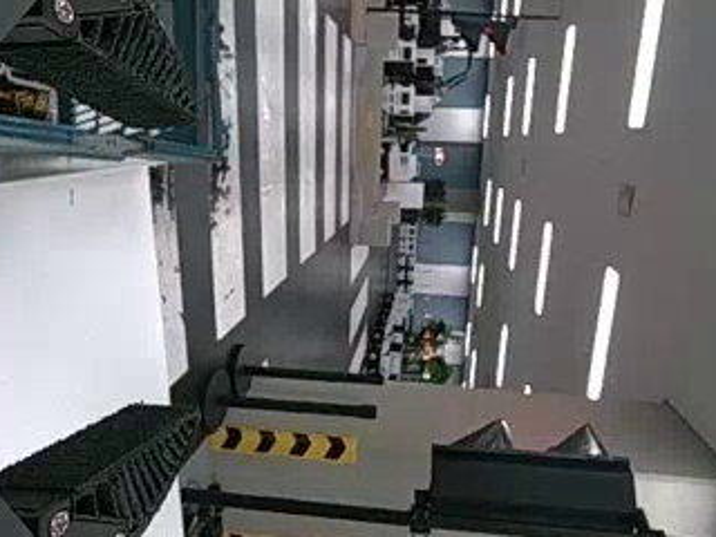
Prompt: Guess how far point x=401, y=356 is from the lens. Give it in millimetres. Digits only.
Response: 10050

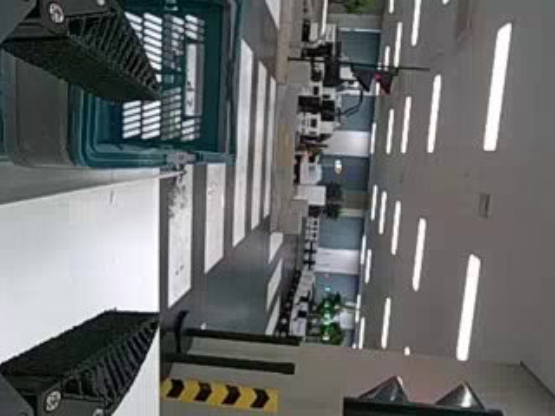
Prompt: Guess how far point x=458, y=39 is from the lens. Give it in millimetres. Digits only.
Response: 4967

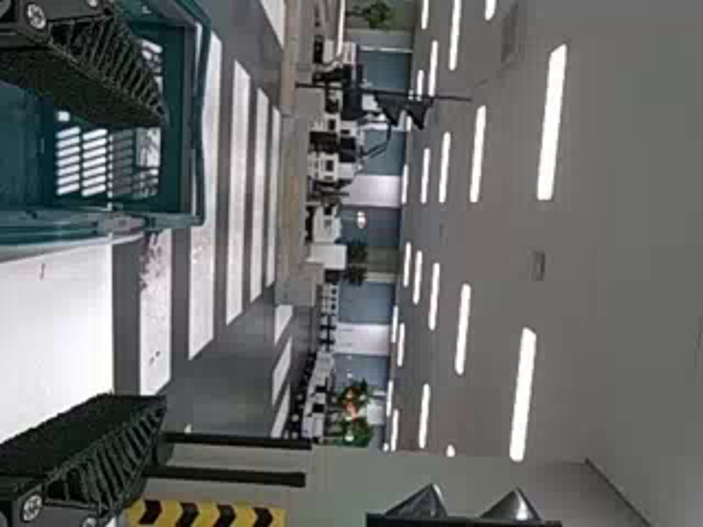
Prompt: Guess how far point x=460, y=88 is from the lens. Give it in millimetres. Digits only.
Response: 7536

